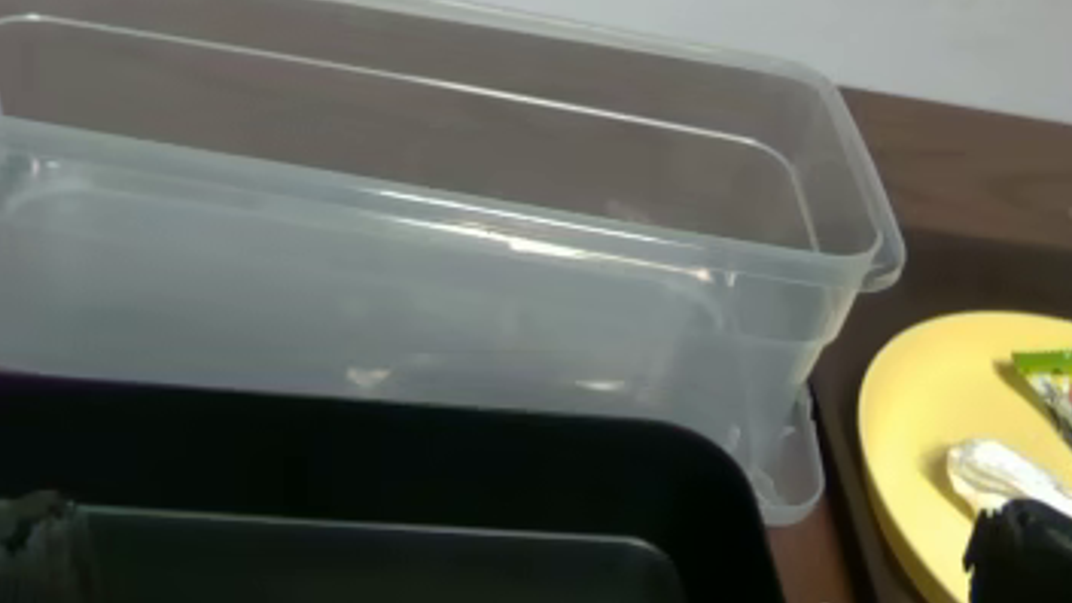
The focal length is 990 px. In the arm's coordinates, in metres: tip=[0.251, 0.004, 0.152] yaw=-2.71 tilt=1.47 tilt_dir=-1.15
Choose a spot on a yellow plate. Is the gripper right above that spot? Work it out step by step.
Yellow plate: pixel (936, 400)
Where the gripper would land: below the picture
Error right in the picture ~ 0.170 m
Error up in the picture ~ 0.204 m
Picture right, in the arm's axes = (cos(yaw), sin(yaw)) = (cos(-2.71), sin(-2.71)) = (-0.908, -0.418)
Picture up, in the arm's axes = (-sin(yaw), cos(yaw)) = (0.418, -0.908)
Move = error right * picture right + error up * picture up = 0.170 * (-0.908, -0.418) + 0.204 * (0.418, -0.908) = (-0.069, -0.256) m
Target = tip + move = (0.251, 0.004) + (-0.069, -0.256) = (0.182, -0.252) m
Distance to move = sqrt((-0.069)**2 + (-0.256)**2) = 0.265 m
Lined up (within 0.02 m)? 0.265 >= 0.02, so no
